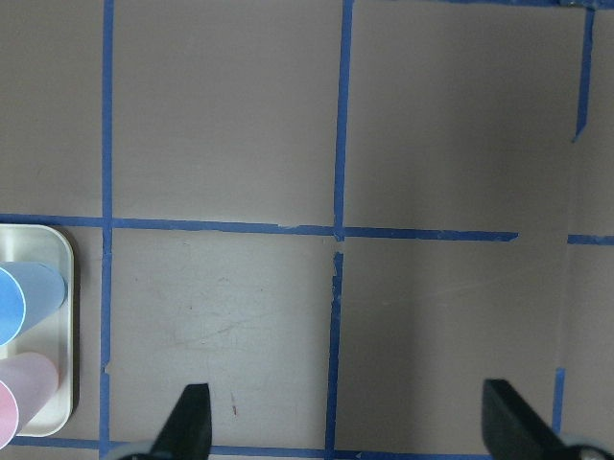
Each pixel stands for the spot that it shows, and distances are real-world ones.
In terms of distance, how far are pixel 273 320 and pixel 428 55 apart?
0.316m

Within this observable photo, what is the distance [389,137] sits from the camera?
1.498 ft

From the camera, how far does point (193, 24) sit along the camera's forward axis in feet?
1.475

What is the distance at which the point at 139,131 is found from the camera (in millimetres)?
456

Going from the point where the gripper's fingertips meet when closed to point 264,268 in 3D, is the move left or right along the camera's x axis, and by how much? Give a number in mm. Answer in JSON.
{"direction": "left", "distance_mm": 60}

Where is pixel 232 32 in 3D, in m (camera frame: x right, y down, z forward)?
(-0.078, -0.202, 0.450)

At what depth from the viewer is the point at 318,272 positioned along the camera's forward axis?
46.5 cm

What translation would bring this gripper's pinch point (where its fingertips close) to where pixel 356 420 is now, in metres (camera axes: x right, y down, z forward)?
(0.037, 0.144, 0.314)

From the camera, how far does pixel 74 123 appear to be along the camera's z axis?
456 millimetres

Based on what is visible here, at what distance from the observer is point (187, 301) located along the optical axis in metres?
0.467

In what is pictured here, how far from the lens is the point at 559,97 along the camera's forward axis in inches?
17.88

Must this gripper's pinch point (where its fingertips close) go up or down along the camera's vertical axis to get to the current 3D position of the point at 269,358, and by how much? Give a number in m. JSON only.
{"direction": "down", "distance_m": 0.077}

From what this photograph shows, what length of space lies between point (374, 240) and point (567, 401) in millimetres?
270

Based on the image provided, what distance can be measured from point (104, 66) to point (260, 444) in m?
0.427

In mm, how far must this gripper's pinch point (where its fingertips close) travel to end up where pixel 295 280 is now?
307

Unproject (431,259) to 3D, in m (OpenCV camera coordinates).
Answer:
(0.127, 0.029, 0.464)

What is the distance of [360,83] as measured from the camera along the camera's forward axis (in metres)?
0.453

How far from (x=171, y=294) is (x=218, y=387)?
4.36 inches

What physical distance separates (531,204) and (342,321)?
0.757ft

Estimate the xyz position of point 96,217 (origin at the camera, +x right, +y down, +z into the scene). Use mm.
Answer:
(-221, -15, 462)

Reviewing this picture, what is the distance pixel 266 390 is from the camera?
0.473 metres

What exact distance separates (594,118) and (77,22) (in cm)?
53.7
